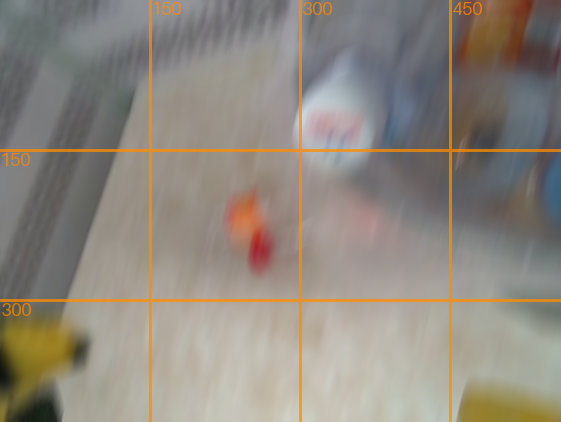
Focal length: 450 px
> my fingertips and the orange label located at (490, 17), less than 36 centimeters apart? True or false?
True.
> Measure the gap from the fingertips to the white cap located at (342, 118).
10.9 centimeters.
